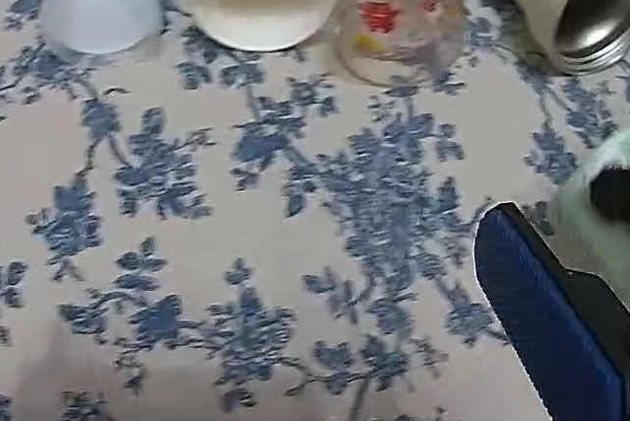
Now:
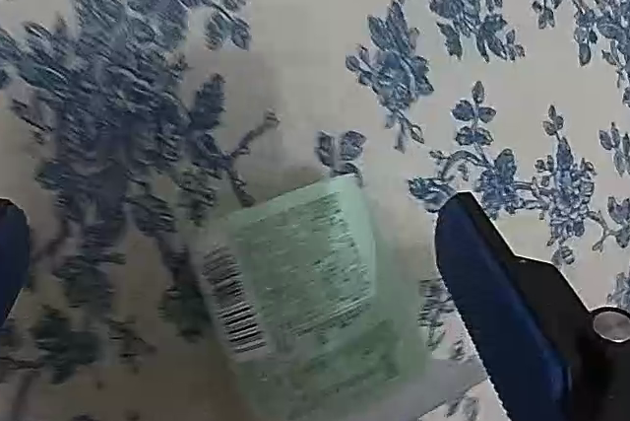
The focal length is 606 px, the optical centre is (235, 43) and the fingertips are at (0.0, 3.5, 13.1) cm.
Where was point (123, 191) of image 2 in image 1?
[407, 253]
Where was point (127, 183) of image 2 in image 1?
[408, 247]
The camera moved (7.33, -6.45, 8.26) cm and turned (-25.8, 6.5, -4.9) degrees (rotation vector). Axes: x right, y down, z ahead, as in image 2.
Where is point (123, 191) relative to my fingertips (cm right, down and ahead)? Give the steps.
Match in image 1: (407, 253)
Lens distortion: too large to triangulate
Depth ≈ 17.3 cm
Right of the camera ≈ -3.3 cm
Down from the camera ≈ 4.4 cm
From the fingertips = (right, down, depth) - fingertips = (-3.3, 4.4, 17.3) - (0.0, 3.5, 13.1) = (-3.3, 0.9, 4.2) cm
Would closing now pinch that exact spot? no
